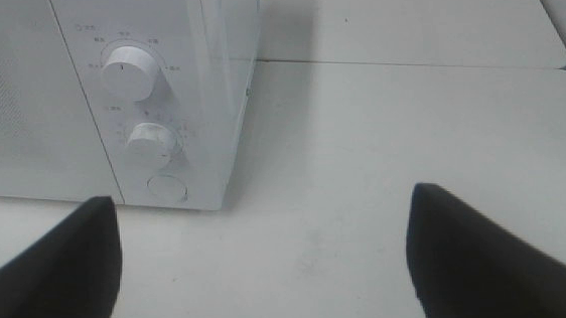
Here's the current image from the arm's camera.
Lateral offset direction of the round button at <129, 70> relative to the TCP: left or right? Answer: left
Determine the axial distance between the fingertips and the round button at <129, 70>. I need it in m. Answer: 0.177
